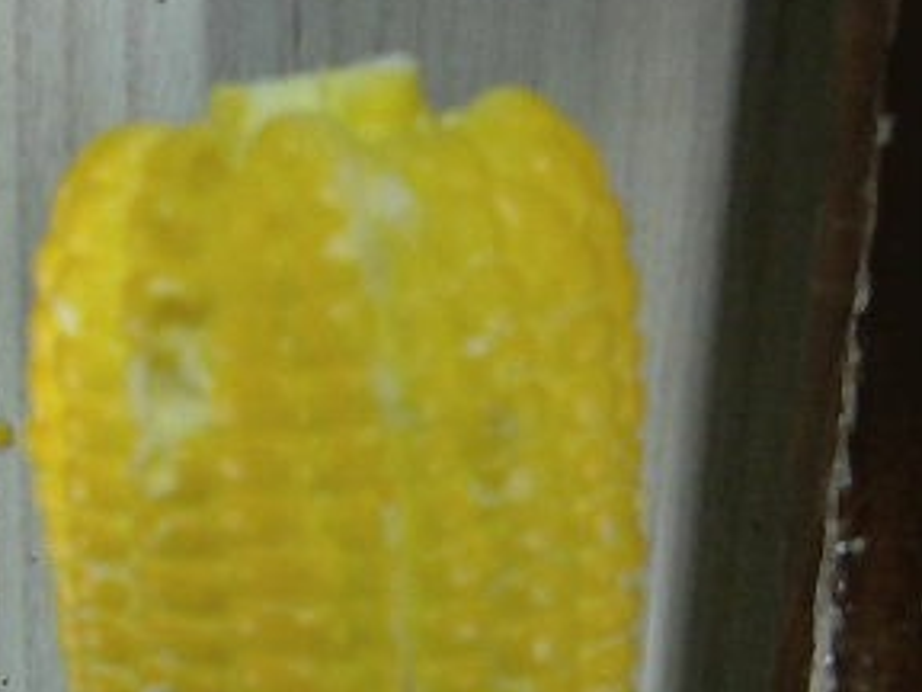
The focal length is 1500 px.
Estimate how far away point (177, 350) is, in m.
0.111
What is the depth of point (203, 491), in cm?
11.3
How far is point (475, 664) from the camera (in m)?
0.115
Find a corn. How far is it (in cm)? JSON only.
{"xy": [334, 376], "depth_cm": 11.0}
